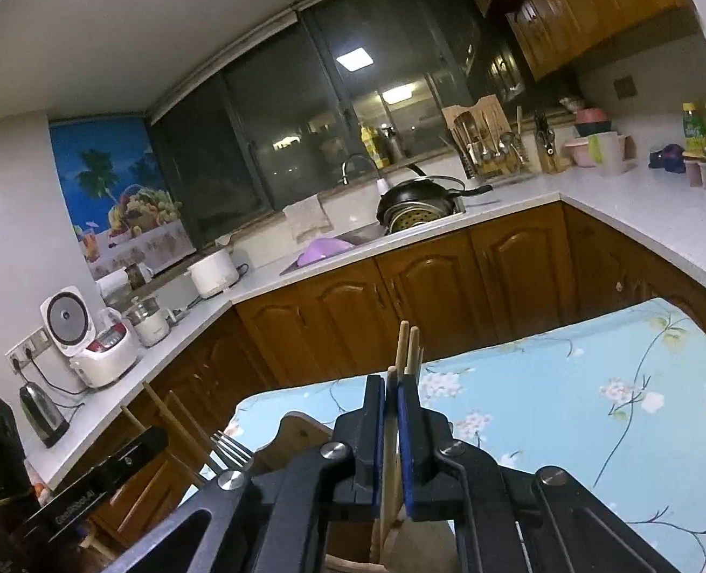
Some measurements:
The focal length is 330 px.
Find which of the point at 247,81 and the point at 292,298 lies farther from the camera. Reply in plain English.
That's the point at 247,81.
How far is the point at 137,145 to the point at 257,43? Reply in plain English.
About 3.5 feet.
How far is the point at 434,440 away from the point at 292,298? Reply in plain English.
My estimate is 4.3 feet.
